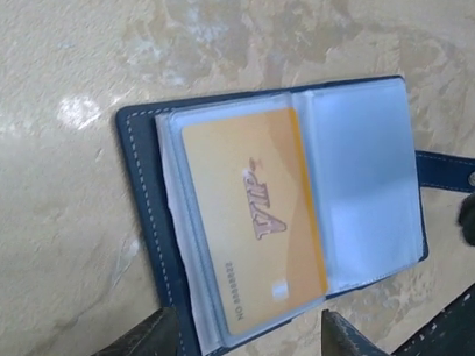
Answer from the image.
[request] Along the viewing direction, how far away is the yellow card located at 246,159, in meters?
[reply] 0.181 meters.
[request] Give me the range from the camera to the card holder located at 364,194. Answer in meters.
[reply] 0.223 meters.
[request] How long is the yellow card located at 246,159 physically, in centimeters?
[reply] 8.5 centimeters.
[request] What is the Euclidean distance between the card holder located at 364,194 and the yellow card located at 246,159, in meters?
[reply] 0.071 meters.
